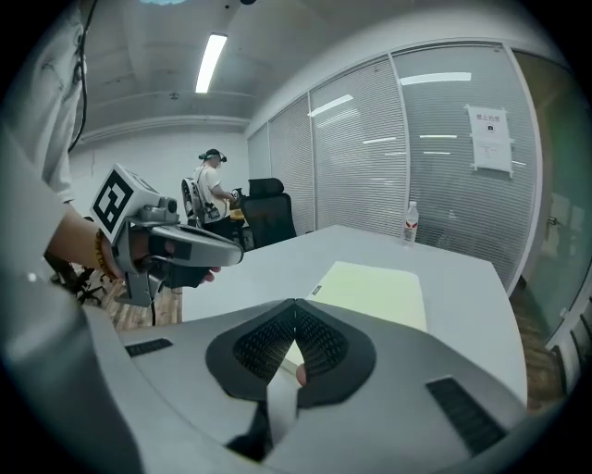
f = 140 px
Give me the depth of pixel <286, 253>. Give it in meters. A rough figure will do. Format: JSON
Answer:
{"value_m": 0.63}
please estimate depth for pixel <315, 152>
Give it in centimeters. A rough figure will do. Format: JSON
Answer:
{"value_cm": 158}
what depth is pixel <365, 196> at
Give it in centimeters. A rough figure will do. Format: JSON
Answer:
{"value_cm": 127}
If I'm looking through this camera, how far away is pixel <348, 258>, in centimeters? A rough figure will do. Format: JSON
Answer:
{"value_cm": 55}
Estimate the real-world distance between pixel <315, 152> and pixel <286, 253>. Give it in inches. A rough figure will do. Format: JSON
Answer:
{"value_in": 59}
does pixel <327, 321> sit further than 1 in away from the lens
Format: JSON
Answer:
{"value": true}
